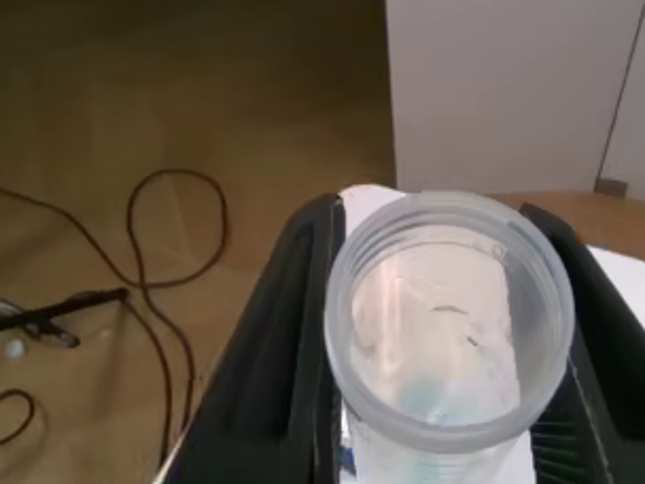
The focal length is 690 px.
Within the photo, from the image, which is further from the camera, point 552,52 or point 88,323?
point 88,323

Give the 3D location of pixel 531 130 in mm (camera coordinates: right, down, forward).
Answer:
(387, -206, 1250)

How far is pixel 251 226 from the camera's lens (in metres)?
1.495

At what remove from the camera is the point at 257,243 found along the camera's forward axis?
1.463 m

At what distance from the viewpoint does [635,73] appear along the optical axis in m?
1.119

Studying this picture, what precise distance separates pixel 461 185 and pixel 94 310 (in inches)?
30.89

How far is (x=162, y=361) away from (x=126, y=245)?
32.0 cm

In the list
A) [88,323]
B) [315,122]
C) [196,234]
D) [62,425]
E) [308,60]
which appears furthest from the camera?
[308,60]

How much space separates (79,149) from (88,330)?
55.1cm

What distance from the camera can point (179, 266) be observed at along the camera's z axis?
1.458 m

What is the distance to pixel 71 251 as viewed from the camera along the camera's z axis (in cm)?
152.7

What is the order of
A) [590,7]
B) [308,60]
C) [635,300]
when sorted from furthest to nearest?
[308,60] → [590,7] → [635,300]

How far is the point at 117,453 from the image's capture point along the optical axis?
1.217m

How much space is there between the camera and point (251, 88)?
1772 millimetres

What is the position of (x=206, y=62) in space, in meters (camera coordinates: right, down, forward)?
(-0.308, -0.481, 1.865)

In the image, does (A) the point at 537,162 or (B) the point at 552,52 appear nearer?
(B) the point at 552,52

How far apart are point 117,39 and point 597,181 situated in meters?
1.375

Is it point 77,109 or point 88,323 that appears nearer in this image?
point 88,323

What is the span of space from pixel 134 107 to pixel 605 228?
1.187 meters

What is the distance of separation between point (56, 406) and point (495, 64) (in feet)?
3.276

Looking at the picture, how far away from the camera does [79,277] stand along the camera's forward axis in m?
1.481

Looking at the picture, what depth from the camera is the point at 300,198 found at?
1523 millimetres

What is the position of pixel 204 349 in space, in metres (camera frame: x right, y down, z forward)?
(-0.223, 0.205, 1.325)
